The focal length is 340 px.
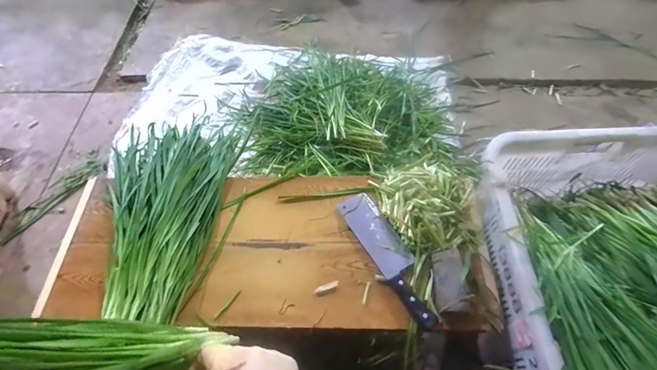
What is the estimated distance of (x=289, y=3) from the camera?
160.4 cm

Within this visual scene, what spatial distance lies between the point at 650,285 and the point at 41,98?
5.991 feet

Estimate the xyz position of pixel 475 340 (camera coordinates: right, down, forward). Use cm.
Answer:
(32.6, 34.6, 76.9)

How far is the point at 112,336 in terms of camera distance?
0.277 m

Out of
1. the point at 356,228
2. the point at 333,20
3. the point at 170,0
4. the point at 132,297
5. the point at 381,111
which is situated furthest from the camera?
the point at 170,0

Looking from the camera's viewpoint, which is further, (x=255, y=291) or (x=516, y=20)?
(x=516, y=20)

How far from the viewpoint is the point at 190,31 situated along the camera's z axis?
4.922 ft

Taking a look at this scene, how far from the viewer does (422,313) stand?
1.891 feet

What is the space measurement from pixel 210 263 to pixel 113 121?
0.850 meters

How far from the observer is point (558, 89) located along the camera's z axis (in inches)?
51.41

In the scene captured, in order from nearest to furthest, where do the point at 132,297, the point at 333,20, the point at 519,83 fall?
the point at 132,297 → the point at 519,83 → the point at 333,20

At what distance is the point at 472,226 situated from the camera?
26.37 inches

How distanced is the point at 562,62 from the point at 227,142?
1.360 meters

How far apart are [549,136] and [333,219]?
1.410 feet

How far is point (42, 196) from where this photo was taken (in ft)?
3.431

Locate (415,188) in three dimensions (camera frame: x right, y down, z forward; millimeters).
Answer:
(172, 8, 686)

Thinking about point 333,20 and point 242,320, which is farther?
point 333,20

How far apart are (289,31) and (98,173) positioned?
3.092ft

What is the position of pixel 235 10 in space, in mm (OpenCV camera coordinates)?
(-425, -798, 1562)

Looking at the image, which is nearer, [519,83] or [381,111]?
[381,111]

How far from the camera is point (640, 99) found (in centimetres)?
127.2

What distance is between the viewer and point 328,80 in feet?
3.803

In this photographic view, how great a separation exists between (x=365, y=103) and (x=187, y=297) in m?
0.757
